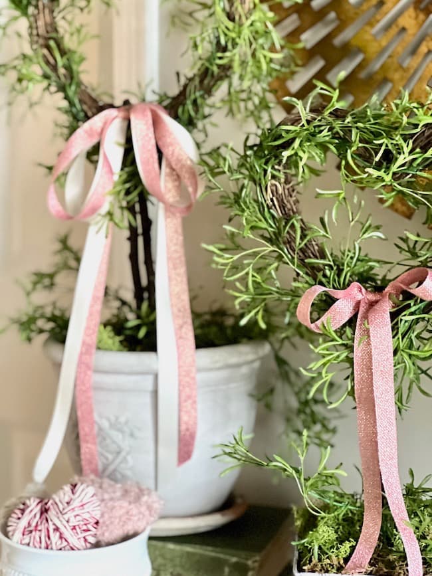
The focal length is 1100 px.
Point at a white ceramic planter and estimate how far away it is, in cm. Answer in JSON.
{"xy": [139, 420], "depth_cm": 85.0}
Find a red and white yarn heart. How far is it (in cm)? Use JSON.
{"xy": [58, 520], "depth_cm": 75.9}
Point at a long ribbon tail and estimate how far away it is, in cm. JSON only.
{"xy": [365, 448], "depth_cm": 73.0}
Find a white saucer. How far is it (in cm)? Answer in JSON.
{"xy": [199, 521], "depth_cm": 88.0}
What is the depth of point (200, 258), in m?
0.968
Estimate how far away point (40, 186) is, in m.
1.060
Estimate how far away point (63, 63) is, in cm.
83.9
